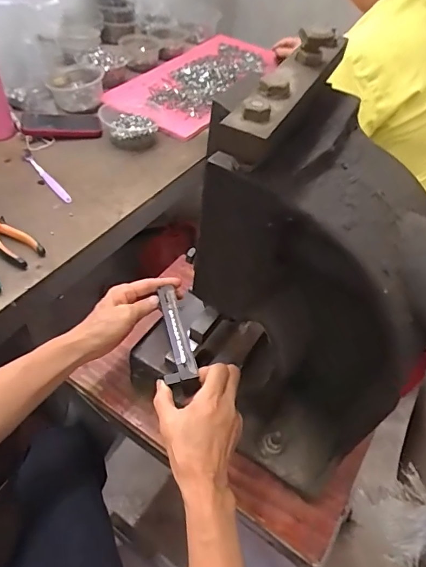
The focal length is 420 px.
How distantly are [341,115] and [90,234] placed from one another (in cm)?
45.8

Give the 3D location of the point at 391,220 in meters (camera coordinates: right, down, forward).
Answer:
(0.137, -0.048, 0.334)

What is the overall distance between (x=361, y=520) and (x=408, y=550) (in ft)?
3.00

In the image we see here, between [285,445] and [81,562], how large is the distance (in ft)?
0.98

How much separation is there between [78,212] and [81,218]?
0.01 metres

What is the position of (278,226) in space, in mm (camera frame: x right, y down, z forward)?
(47, -41, 313)

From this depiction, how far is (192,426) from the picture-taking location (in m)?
0.39

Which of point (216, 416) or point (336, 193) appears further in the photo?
point (216, 416)

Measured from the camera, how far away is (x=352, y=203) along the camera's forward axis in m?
0.32

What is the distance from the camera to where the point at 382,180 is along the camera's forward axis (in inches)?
13.77

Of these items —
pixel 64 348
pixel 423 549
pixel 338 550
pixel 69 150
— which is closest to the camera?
pixel 423 549

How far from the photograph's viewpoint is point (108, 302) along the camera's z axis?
0.51 metres

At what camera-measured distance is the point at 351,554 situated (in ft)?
3.45

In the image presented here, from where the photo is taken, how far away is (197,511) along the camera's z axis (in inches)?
14.59

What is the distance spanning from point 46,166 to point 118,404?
20.45 inches

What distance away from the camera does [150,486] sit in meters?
1.08

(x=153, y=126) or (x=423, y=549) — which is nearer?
(x=423, y=549)

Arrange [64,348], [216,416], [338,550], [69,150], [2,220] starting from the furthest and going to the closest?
1. [338,550]
2. [69,150]
3. [2,220]
4. [64,348]
5. [216,416]

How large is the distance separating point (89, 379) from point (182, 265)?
0.851 ft

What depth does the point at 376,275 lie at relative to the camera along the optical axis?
12.17 inches

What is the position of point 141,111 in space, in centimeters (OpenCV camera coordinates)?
(-16.3, -39.3, 96.7)

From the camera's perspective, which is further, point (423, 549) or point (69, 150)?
point (69, 150)

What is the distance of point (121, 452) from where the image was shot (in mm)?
1121
